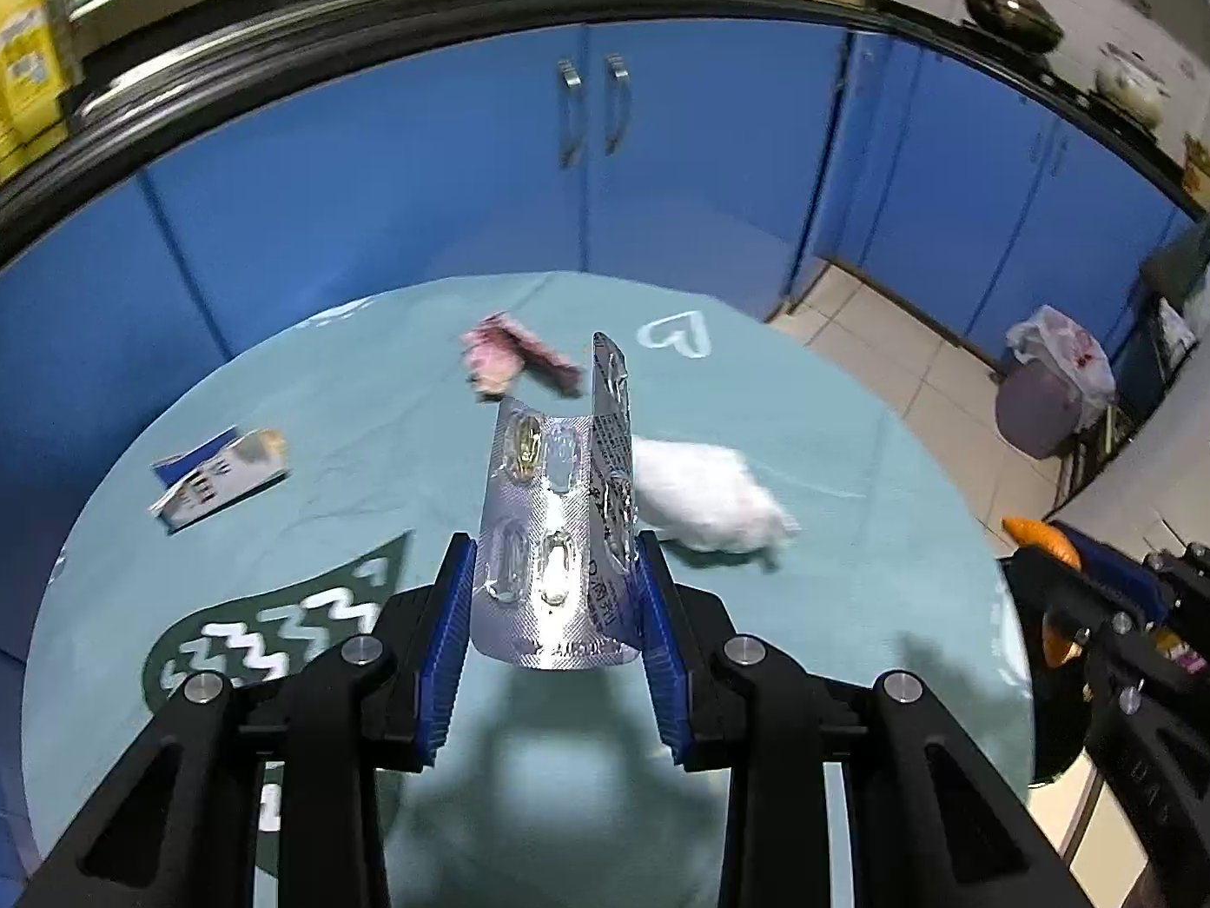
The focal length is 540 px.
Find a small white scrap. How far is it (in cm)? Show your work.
Position in the image: (697, 491)
Opposite edges: (710, 551), (720, 445)
Size in the image = sqrt((720 - 710)^2 + (551 - 445)^2) = 106 px
Real size ≈ 4.5 cm
Depth = focal length * real size / size in the image = 540 * 4.5 / 106 = 22.9 cm
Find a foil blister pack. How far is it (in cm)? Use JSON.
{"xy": [557, 542], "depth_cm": 12.3}
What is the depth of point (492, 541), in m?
0.128
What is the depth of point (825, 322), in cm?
125.8
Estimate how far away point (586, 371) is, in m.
0.307
